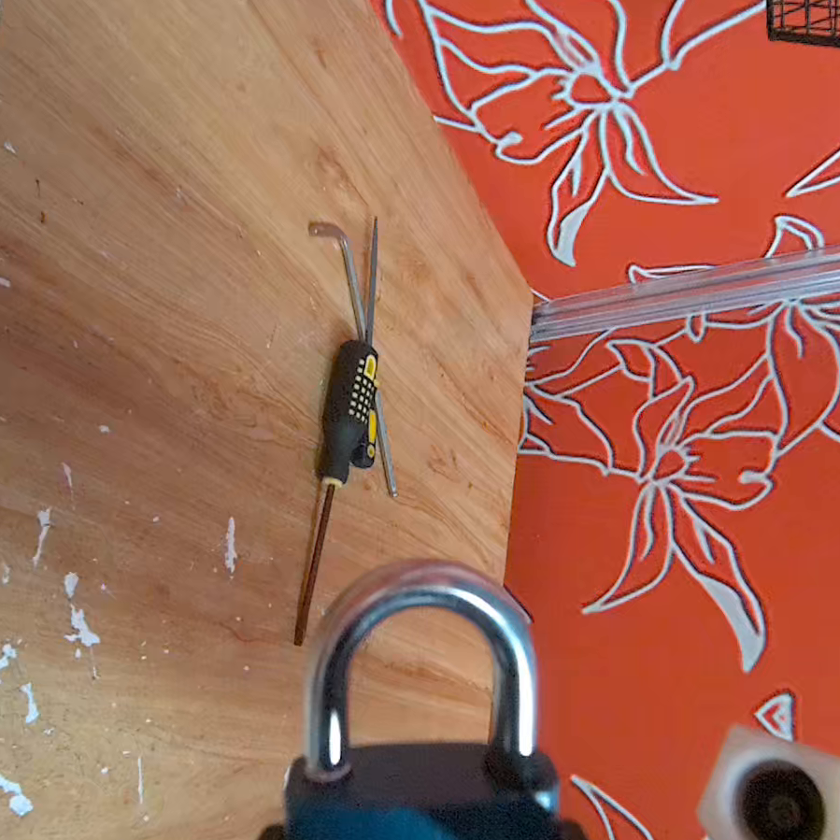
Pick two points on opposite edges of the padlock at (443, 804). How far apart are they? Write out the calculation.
True size ≈ 3.6 cm
Endpoints: (285, 804), (556, 804)
Apparent size = 556 − 285 = 271 px
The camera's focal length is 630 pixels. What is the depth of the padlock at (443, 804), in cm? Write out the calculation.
Distance from the camera = focal length × true size ÷ apparent size = 630 × 3.6 ÷ 271 = 8.4 cm
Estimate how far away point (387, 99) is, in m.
0.51
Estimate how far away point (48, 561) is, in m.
0.27
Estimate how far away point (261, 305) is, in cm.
37.8
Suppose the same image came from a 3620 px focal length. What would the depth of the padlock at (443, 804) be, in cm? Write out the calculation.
Distance from the camera = focal length × true size ÷ apparent size = 3620 × 3.6 ÷ 271 = 48.1 cm
